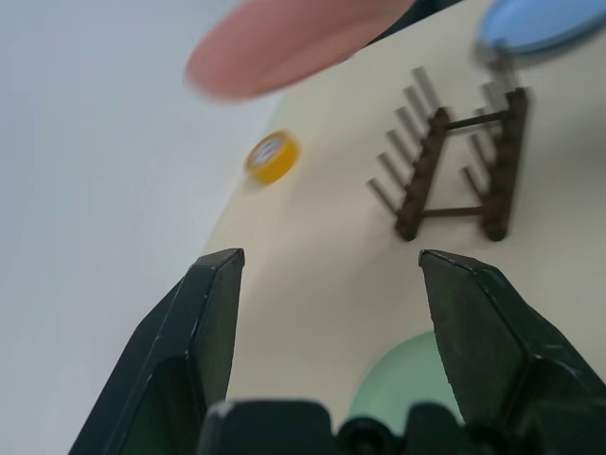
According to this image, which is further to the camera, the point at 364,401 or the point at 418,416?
the point at 364,401

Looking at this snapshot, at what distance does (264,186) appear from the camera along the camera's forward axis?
0.70m

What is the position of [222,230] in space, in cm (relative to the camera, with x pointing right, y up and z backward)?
(-15.1, 0.0, -70.6)

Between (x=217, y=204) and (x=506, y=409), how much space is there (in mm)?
710

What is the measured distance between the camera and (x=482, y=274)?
0.08 m

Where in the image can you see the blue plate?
(540, 21)

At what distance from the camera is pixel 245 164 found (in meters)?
0.73

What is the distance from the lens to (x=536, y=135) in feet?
1.28

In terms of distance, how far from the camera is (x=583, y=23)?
1.372ft

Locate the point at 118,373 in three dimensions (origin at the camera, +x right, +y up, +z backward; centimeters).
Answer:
(-3.0, -2.3, -6.1)

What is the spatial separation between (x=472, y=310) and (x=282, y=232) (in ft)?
1.68

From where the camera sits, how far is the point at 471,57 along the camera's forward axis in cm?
52.5

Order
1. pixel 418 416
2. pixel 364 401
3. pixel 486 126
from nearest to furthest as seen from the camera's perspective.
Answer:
1. pixel 418 416
2. pixel 364 401
3. pixel 486 126

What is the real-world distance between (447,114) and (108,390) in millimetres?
505

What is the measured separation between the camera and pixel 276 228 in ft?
1.97

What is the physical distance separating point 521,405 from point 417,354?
287 millimetres

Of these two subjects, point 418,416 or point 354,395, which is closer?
point 418,416

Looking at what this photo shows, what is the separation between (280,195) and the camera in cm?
65.0
